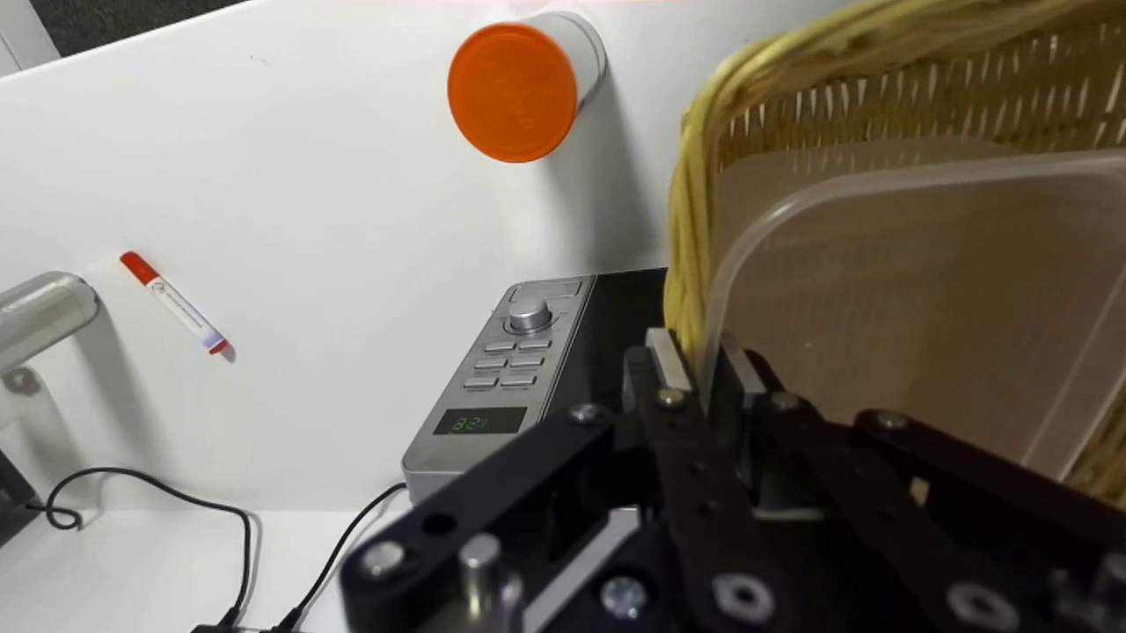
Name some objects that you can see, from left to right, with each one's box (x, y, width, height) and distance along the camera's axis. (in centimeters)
silver metal cylinder: [0, 272, 99, 101]; 64.2 cm
red whiteboard marker: [120, 251, 108, 103]; 66.4 cm

